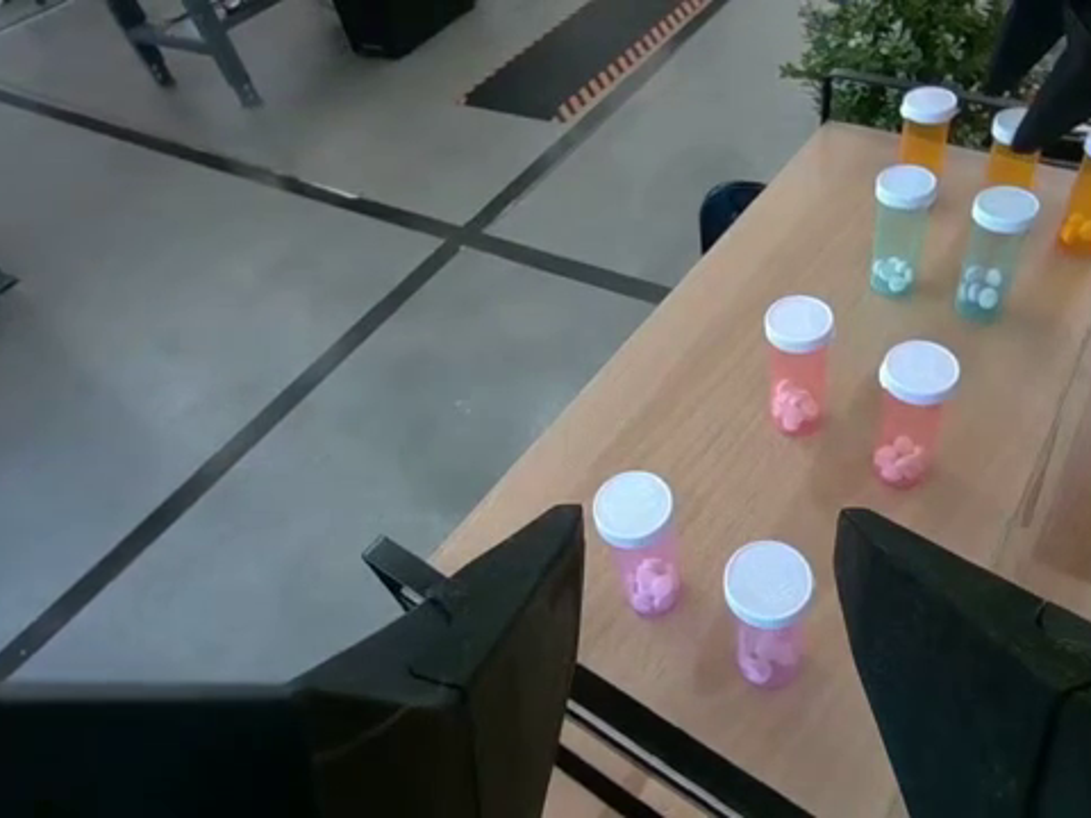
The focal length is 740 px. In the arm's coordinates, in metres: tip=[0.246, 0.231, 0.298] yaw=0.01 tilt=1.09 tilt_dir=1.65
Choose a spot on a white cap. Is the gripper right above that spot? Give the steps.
White cap: pixel (767, 571)
Spot straight below the gripper: (756, 798)
Offset right in the image ≈ 0.010 m
Offset up in the image ≈ 0.055 m
Image right, in the arm's axes = (cos(yaw), sin(yaw)) = (cos(0.01), sin(0.01)) = (1.000, 0.010)
Image up, in the arm's axes = (-sin(yaw), cos(yaw)) = (-0.010, 1.000)
Move = offset right · image right + offset up · image up = 0.010 · (1.000, 0.010) + 0.055 · (-0.010, 1.000) = (0.009, 0.055) m
New position = tip + move = (0.246, 0.231) + (0.009, 0.055) = (0.255, 0.286) m
Length of the move = √(0.009² + 0.055²) = 0.056 m
Lined up (within 0.02 m)? 0.056 ≥ 0.02, so no
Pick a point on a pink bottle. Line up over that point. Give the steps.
Pink bottle: pixel (801, 316)
Spot straight below the gripper: (756, 798)
Offset right in the image ≈ 0.034 m
Offset up in the image ≈ 0.165 m
Image right, in the arm's axes = (cos(yaw), sin(yaw)) = (cos(0.01), sin(0.01)) = (1.000, 0.010)
Image up, in the arm's axes = (-sin(yaw), cos(yaw)) = (-0.010, 1.000)
Move = offset right · image right + offset up · image up = 0.034 · (1.000, 0.010) + 0.165 · (-0.010, 1.000) = (0.032, 0.165) m
New position = tip + move = (0.246, 0.231) + (0.032, 0.165) = (0.278, 0.396) m
Length of the move = √(0.032² + 0.165²) = 0.168 m
Lined up before the move (within 0.02 m)? 0.168 ≥ 0.02, so no
